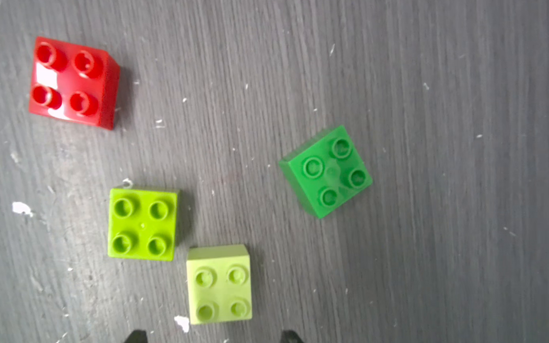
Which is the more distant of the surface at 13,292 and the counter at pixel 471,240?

the counter at pixel 471,240

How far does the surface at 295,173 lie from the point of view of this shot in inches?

~5.2 inches

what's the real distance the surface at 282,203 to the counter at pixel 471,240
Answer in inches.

~4.5 inches

